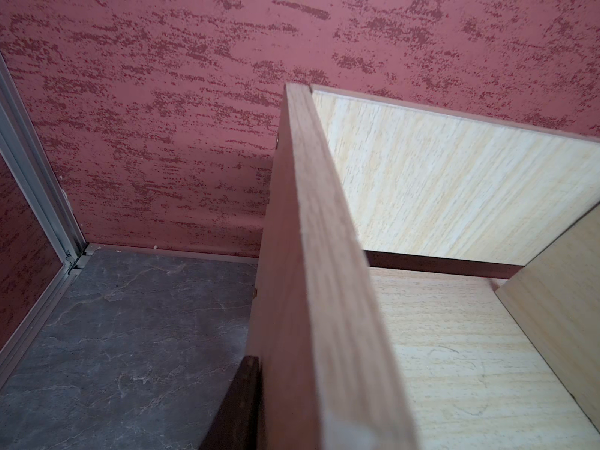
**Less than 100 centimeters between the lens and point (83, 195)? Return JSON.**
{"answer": true}

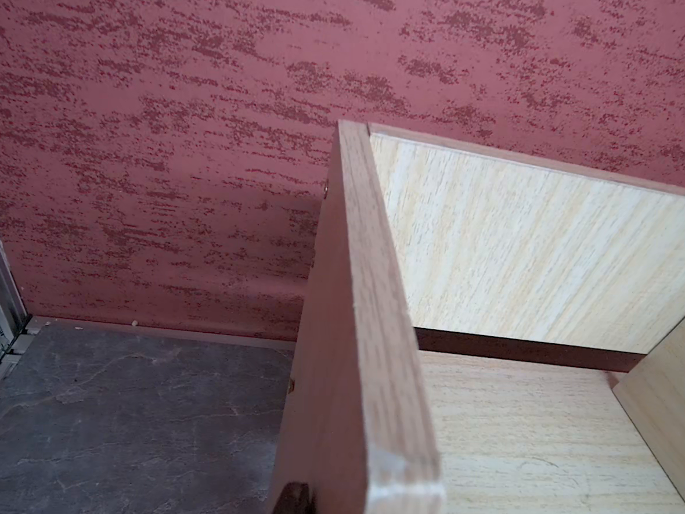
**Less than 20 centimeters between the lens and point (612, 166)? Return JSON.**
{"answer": false}

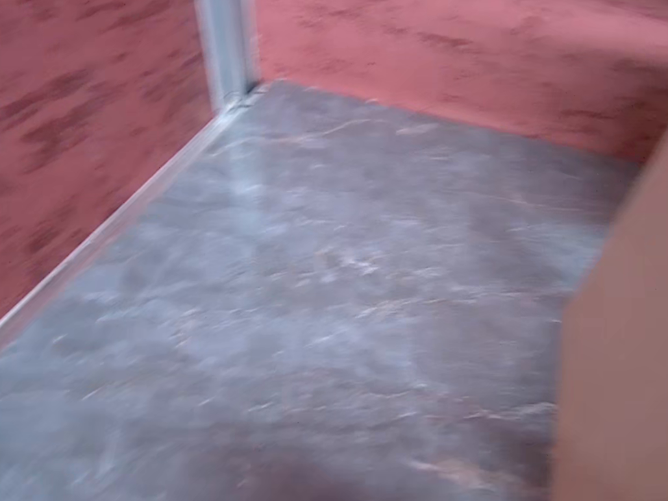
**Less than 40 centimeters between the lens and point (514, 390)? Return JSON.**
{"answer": true}

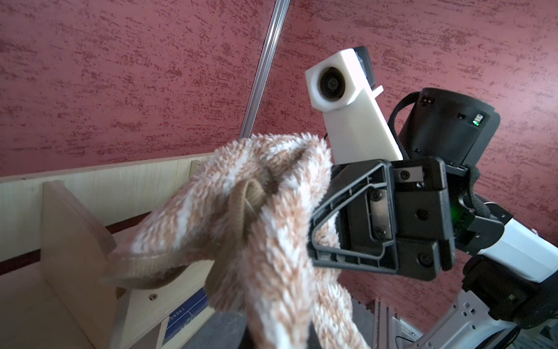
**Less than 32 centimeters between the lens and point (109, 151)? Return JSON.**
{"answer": false}

